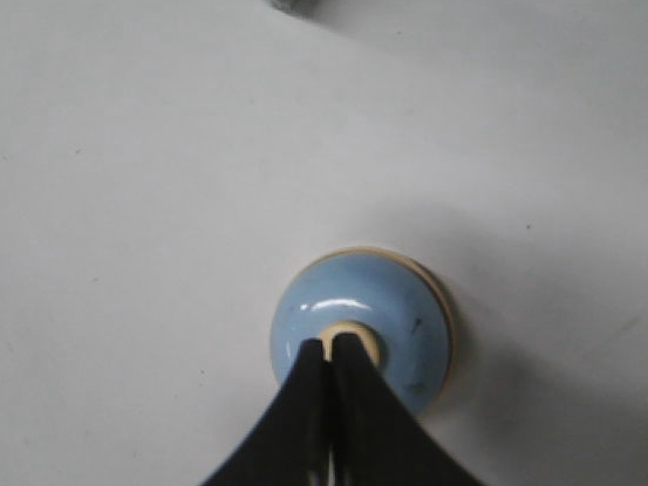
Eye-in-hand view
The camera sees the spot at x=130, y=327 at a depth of 230 millimetres.
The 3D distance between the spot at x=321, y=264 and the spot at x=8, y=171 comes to 148 millimetres.
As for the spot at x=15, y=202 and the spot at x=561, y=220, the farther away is the spot at x=15, y=202.
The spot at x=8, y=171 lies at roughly 245 millimetres from the camera.
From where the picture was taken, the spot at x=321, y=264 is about 189 millimetres away.
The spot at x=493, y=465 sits 202 millimetres from the camera.
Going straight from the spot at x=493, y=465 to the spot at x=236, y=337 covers 102 millimetres.
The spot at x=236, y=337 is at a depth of 221 millimetres.
